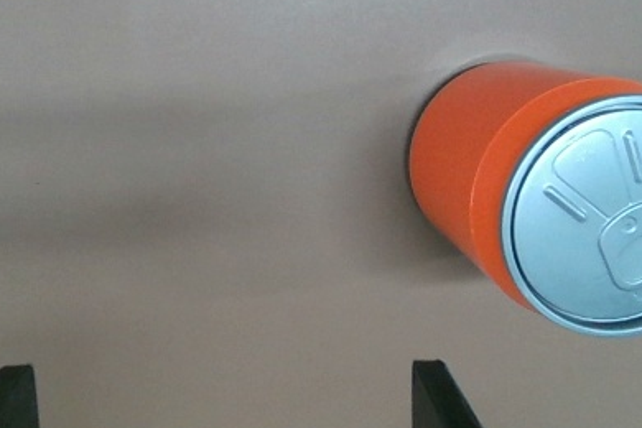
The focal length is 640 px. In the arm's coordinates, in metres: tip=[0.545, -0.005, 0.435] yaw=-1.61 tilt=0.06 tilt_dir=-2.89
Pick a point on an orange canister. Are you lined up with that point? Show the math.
Orange canister: at (595, 193)
Spot straight below the gripper: (243, 121)
Offset right in the picture ≈ 0.231 m
Offset up in the picture ≈ -0.021 m
Picture right, in the arm's axes = (cos(yaw), sin(yaw)) = (cos(-1.61), sin(-1.61)) = (-0.039, -0.999)
Picture up, in the arm's axes = (-sin(yaw), cos(yaw)) = (0.999, -0.039)
Move = offset right * picture right + offset up * picture up = 0.231 * (-0.039, -0.999) + (-0.021) * (0.999, -0.039) = (-0.030, -0.230) m
New position = tip + move = (0.545, -0.005) + (-0.030, -0.230) = (0.515, -0.235) m
Length of the move = sqrt((-0.030)^2 + (-0.230)^2) = 0.232 m
Lined up (within 0.02 m)? 0.232 >= 0.02, so no
